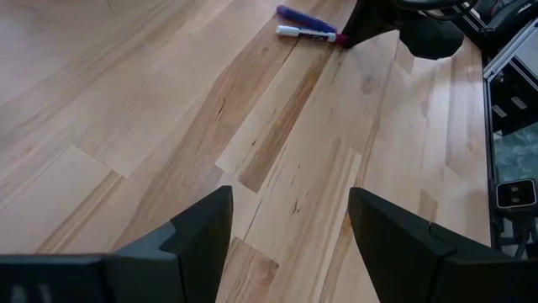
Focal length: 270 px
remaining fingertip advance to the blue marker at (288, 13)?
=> 11.2 inches
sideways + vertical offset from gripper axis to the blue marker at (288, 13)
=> right by 0.5 inches; up by 4.2 inches
